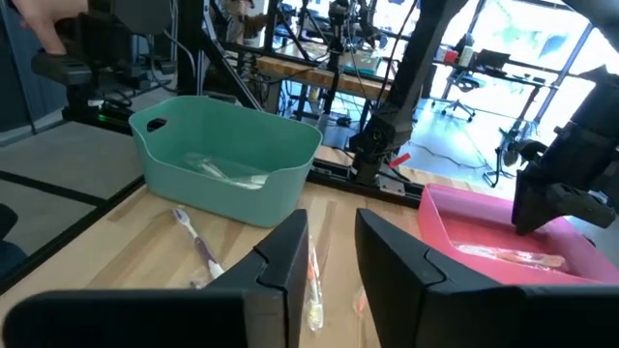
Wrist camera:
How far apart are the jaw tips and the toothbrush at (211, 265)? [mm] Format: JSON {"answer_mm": 329}
